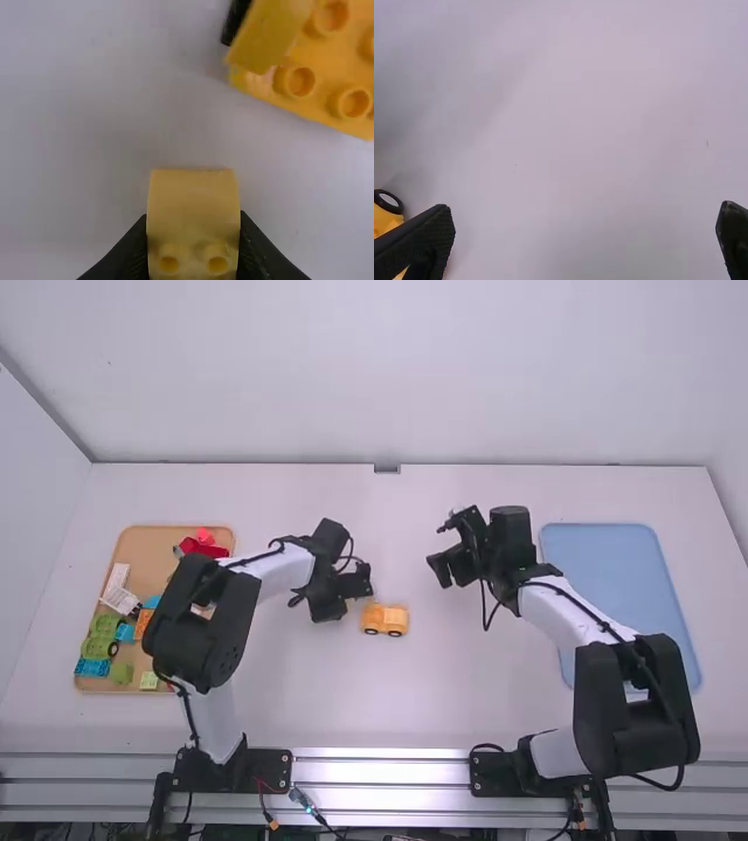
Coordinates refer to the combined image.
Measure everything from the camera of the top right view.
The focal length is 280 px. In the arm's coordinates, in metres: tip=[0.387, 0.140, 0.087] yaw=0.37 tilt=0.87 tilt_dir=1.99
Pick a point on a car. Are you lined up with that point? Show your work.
Car: pixel (374, 216)
Where the gripper would land, going straight down: (594, 230)
Error right in the image ≈ -0.156 m
Error up in the image ≈ 0.008 m
Image right, in the arm's axes = (cos(yaw), sin(yaw)) = (cos(0.37), sin(0.37)) = (0.932, 0.362)
Image up, in the arm's axes = (-sin(yaw), cos(yaw)) = (-0.362, 0.932)
Move = error right · image right + error up · image up = -0.156 · (0.932, 0.362) + 0.008 · (-0.362, 0.932) = (-0.148, -0.049) m
New position = tip + move = (0.387, 0.140) + (-0.148, -0.049) = (0.239, 0.091) m
Length of the move = √((-0.148)² + (-0.049)²) = 0.156 m
Lined up (within 0.02 m)? 0.156 ≥ 0.02, so no
